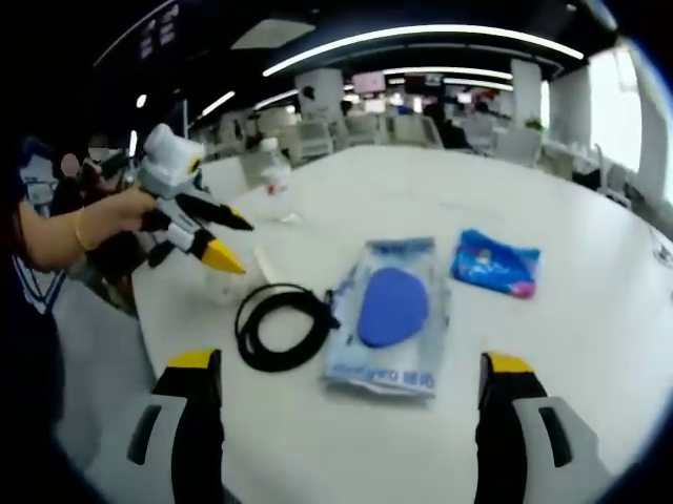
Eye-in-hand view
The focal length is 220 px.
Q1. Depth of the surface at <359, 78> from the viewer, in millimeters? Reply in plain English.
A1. From the lens, the surface at <359, 78> is about 2730 millimeters away.

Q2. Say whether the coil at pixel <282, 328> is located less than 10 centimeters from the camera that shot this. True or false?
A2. False

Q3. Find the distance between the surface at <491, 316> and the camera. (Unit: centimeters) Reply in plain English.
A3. From where the picture was taken, the surface at <491, 316> is about 20.9 centimeters away.

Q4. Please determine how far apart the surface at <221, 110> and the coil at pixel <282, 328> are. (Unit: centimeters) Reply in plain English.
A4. The straight-line distance between the surface at <221, 110> and the coil at pixel <282, 328> is 620.9 centimeters.

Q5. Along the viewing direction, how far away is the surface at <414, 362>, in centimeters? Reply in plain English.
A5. From the lens, the surface at <414, 362> is about 17.8 centimeters away.

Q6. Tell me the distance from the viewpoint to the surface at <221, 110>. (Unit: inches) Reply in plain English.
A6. In camera coordinates, the surface at <221, 110> has a depth of 161.3 inches.

